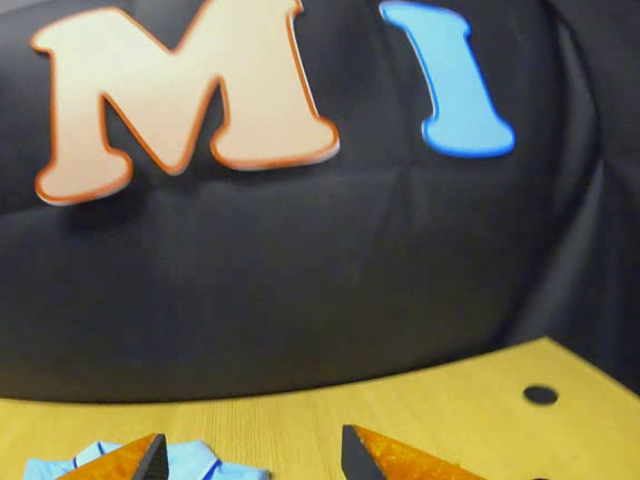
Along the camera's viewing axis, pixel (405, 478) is 3.5in out.
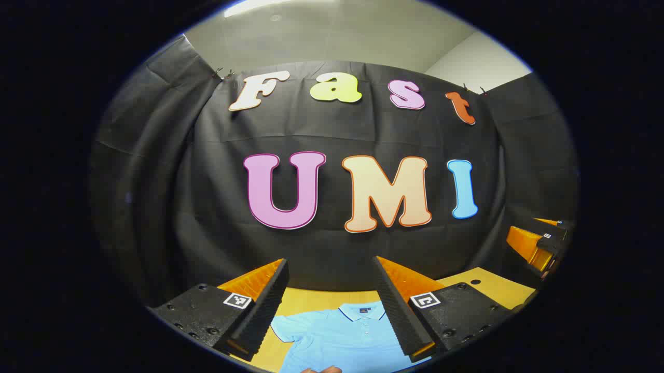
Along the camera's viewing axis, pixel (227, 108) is 26.2in out.
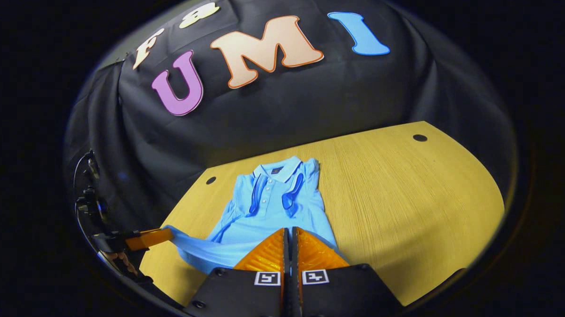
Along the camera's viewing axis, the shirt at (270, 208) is 13.2in out.
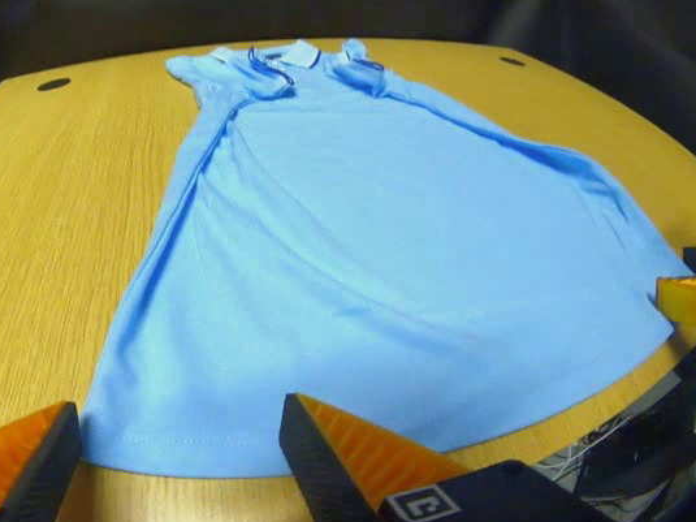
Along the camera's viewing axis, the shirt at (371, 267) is 8.7in out.
